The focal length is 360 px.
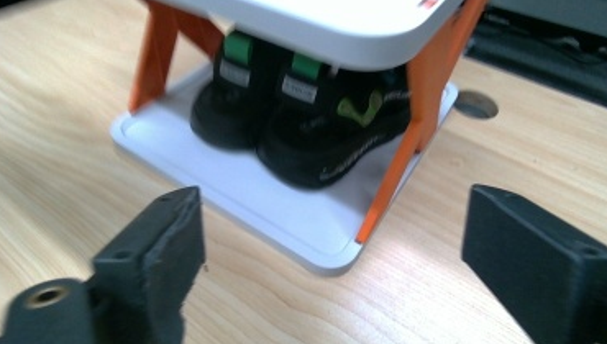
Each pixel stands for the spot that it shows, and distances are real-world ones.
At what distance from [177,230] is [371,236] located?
0.625 ft

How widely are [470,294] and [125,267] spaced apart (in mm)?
231

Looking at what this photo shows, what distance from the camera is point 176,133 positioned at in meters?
0.31

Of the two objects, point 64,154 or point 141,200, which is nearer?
point 141,200

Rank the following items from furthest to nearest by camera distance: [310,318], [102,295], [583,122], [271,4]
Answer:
[583,122]
[310,318]
[271,4]
[102,295]

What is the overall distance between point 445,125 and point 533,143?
0.263 ft

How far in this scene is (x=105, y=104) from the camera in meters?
0.34

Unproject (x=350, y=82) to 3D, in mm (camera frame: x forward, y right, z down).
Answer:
(250, 33, -62)

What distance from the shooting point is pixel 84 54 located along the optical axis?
38.7 centimetres

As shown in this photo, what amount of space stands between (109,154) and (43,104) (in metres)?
0.10

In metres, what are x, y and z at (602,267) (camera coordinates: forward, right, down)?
(0.061, 0.052, 0.017)

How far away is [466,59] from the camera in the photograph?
15.99 inches

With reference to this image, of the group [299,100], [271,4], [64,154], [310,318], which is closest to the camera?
[271,4]

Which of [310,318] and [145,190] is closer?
[310,318]

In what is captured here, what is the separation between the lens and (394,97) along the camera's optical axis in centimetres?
28.9

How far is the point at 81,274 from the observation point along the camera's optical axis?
0.23 metres

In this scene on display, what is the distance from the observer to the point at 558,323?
66mm

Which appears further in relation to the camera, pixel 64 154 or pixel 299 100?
pixel 64 154

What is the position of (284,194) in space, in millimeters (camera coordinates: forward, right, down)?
(272, -14, 17)

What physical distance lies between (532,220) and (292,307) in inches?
6.88

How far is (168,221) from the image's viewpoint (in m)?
0.07

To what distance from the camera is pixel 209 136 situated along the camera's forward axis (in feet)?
0.97

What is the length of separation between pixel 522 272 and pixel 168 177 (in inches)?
10.24
